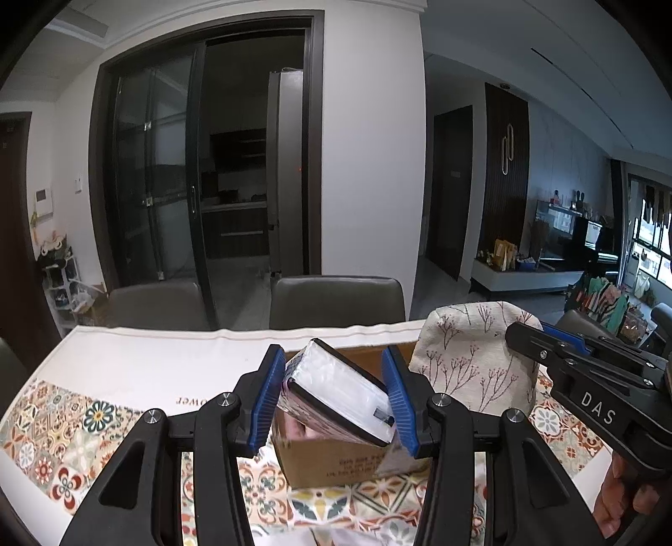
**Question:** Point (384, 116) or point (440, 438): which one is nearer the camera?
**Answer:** point (440, 438)

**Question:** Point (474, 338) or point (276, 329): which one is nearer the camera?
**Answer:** point (474, 338)

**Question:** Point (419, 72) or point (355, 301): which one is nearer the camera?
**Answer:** point (355, 301)

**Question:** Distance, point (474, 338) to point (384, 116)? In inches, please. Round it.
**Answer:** 55

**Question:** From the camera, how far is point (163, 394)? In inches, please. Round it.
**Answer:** 16

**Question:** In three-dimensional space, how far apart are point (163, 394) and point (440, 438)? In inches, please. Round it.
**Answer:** 21

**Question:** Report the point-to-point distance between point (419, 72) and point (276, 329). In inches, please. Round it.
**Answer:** 60

